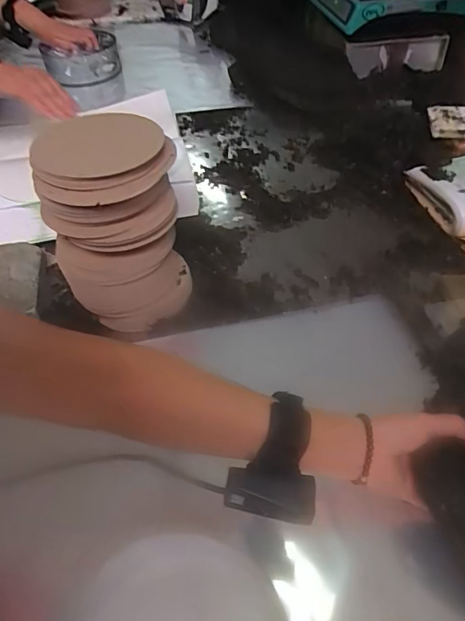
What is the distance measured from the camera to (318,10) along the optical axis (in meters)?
1.071

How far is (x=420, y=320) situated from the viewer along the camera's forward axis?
1.972 feet

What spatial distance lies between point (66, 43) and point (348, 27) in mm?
636

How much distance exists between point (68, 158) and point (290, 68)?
3.230 feet

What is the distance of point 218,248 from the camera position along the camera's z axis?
2.293 feet

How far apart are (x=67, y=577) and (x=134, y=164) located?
0.407 meters

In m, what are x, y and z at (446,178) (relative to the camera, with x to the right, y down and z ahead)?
(0.341, -0.211, 0.713)

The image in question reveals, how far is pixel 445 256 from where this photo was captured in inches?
26.77

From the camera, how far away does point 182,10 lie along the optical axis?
1.240 meters

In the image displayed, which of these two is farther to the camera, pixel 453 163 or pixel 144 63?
pixel 144 63

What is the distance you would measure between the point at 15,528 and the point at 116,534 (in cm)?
9.6

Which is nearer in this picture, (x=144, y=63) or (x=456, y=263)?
(x=456, y=263)

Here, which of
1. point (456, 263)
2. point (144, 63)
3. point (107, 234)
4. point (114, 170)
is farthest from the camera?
point (144, 63)

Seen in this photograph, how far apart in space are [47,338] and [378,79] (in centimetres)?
105.7

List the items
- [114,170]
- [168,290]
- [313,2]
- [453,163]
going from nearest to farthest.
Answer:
[114,170], [168,290], [453,163], [313,2]

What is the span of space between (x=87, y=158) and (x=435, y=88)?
970 mm

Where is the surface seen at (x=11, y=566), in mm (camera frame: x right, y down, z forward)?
(-208, 241, 439)

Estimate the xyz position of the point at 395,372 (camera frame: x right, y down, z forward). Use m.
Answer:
(0.208, 0.079, 0.574)

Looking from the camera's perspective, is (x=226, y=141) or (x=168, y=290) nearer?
(x=168, y=290)

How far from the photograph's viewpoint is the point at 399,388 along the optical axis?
0.568 m

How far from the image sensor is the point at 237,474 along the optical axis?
1.173 ft

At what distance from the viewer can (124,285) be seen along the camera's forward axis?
548mm

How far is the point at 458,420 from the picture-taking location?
397 mm
